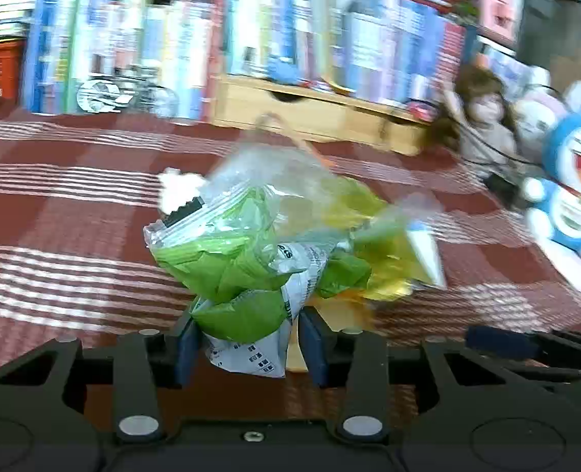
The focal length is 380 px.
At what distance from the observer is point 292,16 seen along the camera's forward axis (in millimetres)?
646

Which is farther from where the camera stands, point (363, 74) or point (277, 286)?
point (363, 74)

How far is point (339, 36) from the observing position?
0.681m

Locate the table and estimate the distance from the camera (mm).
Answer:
(0, 218), 273 mm

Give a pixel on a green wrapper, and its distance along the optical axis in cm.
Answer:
(240, 269), 12.1 cm

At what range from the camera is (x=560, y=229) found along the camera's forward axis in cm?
53.0

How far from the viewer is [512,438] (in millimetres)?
52

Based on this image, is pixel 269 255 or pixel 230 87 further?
pixel 230 87

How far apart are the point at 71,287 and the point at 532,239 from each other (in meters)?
0.589

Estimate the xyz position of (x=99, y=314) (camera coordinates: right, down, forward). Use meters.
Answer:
(-0.126, 0.054, 0.228)

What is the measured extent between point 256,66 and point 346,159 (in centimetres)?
25.1

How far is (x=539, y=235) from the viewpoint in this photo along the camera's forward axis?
0.520 m

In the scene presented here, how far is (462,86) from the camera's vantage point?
0.630 meters

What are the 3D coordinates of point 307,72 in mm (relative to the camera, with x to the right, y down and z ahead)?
(39, -321, 705)

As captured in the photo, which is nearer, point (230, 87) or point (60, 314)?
point (60, 314)

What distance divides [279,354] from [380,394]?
0.232 feet

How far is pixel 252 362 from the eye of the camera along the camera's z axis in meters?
0.135

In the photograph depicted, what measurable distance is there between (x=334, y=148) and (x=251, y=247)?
0.554 meters

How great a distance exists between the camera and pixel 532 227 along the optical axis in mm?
524
